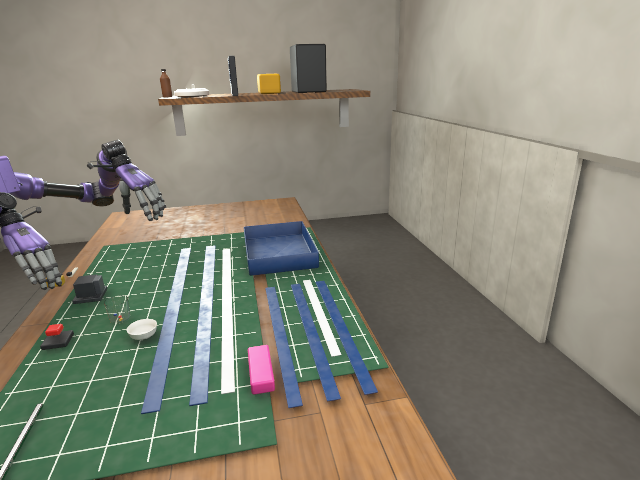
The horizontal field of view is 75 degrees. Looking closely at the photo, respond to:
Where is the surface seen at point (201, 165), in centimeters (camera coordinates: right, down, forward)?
(-131.8, -82.9, 467.0)

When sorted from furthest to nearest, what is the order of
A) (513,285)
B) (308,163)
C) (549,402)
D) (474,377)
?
(308,163), (513,285), (474,377), (549,402)

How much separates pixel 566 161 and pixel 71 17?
4.365 meters

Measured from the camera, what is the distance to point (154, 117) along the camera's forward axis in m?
4.397

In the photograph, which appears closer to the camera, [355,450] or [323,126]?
[355,450]

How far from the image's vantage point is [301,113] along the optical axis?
184.72 inches

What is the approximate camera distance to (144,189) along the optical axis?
2.012 m

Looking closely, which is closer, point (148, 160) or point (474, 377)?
point (474, 377)

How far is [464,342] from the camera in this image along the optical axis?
109.90 inches

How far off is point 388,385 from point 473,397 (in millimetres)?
1214

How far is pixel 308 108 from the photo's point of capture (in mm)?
4688

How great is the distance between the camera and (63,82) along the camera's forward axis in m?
4.116

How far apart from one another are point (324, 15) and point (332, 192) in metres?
1.910

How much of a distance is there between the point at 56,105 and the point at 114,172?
9.040ft

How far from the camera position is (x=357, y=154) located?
16.395ft

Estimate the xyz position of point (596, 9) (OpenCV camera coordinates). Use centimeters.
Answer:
(143.2, -119.4, 217.4)

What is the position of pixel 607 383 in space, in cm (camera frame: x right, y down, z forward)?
(160.7, 80.2, 234.8)

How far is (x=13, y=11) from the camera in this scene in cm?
383.6

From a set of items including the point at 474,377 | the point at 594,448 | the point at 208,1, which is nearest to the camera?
the point at 594,448

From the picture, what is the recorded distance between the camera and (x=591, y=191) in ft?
7.616

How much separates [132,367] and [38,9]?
158.06 inches

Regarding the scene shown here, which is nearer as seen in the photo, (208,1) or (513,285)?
(513,285)

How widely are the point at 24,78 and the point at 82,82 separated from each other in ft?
1.664
